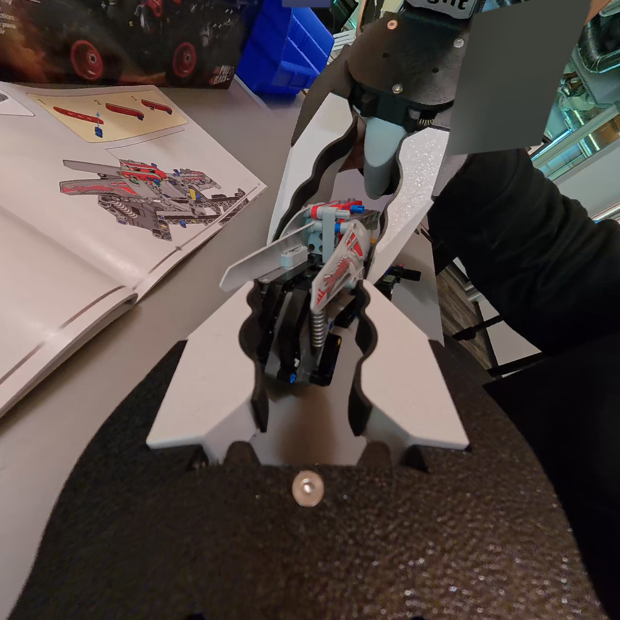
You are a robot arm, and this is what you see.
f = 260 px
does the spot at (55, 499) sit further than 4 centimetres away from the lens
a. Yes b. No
a. Yes
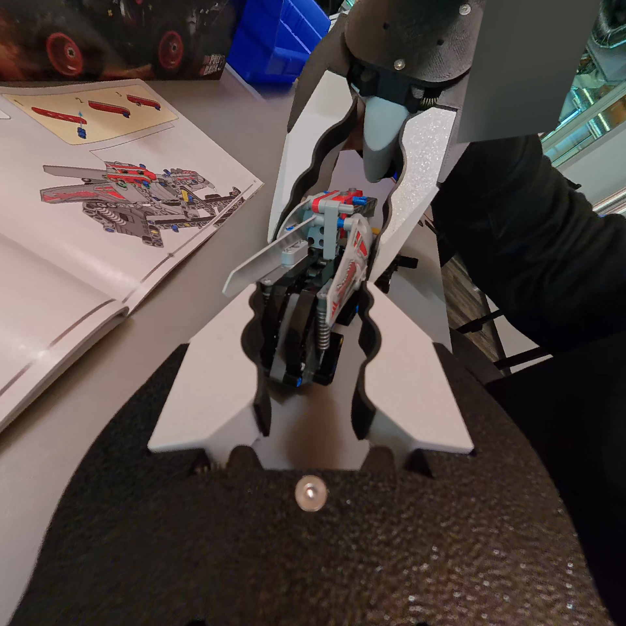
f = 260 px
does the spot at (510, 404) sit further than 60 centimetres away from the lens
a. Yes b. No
b. No
